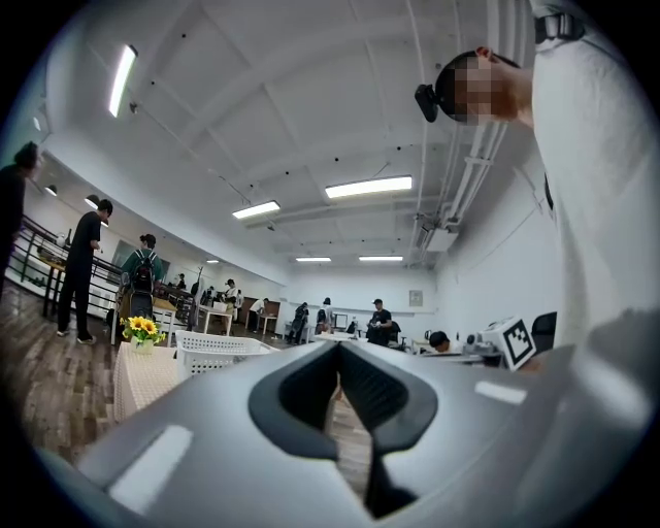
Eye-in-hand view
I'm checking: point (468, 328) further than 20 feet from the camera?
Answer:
Nope.
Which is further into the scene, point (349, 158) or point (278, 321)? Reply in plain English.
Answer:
Measured from the camera, the farther of point (349, 158) and point (278, 321) is point (278, 321).
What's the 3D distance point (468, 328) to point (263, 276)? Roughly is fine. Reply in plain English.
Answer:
Going straight from point (468, 328) to point (263, 276) covers 19 feet.
